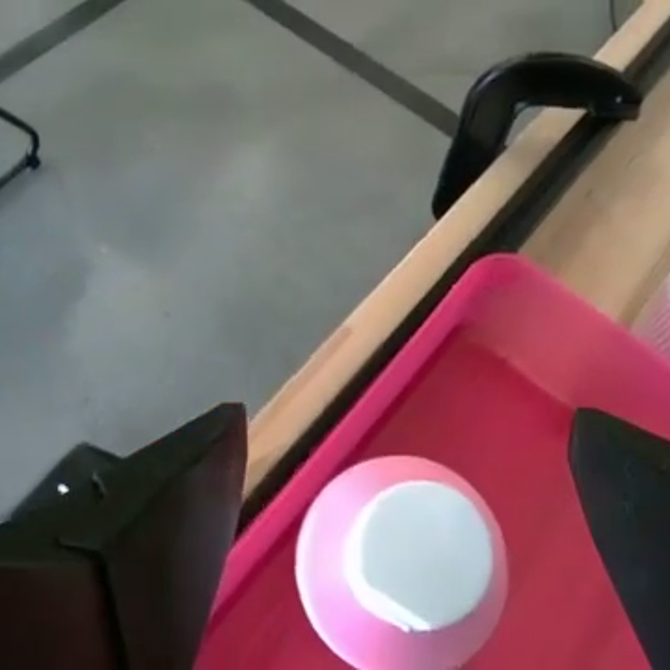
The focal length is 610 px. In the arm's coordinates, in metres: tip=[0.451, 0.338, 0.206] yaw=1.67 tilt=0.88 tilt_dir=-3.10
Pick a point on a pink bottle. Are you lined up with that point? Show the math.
Pink bottle: pixel (404, 561)
Going straight down, the gripper lands at: (405, 463)
Gap right in the picture ≈ -0.001 m
Gap up in the picture ≈ -0.018 m
Picture right, in the arm's axes = (cos(yaw), sin(yaw)) = (cos(1.67), sin(1.67)) = (-0.099, 0.995)
Picture up, in the arm's axes = (-sin(yaw), cos(yaw)) = (-0.995, -0.099)
Move = gap right × picture right + gap up × picture up = -0.001 × (-0.099, 0.995) + (-0.018) × (-0.995, -0.099) = (0.018, 0.001) m
Goal = tip + move = (0.451, 0.338) + (0.018, 0.001) = (0.469, 0.339) m
Distance to move = √(0.018² + 0.001²) = 0.018 m
Lined up (within 0.02 m)? 0.018 < 0.02, so yes
